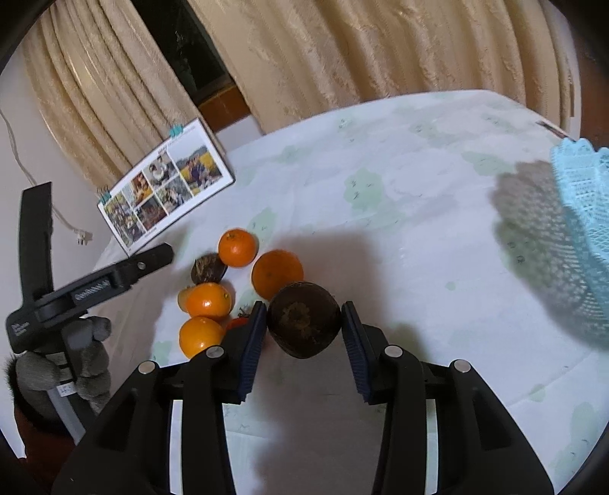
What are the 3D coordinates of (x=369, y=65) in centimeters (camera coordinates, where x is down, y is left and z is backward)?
(-45.8, -16.7, -43.0)

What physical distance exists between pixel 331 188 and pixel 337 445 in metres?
0.24

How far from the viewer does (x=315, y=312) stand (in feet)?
0.37

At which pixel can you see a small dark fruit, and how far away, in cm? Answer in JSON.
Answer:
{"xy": [209, 268], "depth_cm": 22.1}

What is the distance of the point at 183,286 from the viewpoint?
25.1cm

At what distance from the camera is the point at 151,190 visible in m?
0.37

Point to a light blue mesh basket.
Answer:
(582, 198)

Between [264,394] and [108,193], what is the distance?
486 millimetres

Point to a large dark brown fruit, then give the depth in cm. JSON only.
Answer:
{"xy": [303, 323], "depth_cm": 11.3}

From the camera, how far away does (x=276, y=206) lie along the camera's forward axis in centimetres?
28.0

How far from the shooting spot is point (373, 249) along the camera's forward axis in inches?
7.00

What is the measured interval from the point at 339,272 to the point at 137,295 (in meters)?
0.31

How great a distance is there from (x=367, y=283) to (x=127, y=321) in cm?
32.5

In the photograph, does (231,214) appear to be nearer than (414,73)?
Yes

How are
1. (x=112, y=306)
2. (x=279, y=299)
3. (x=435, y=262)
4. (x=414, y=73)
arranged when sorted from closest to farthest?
(x=279, y=299) → (x=435, y=262) → (x=112, y=306) → (x=414, y=73)

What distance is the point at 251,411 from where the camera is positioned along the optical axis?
5.01 inches

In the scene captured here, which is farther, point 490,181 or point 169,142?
point 169,142

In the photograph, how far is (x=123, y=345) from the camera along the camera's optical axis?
225 millimetres

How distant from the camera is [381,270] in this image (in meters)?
0.16

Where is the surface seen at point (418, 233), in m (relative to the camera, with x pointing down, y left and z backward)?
(-0.013, -0.093, -0.169)
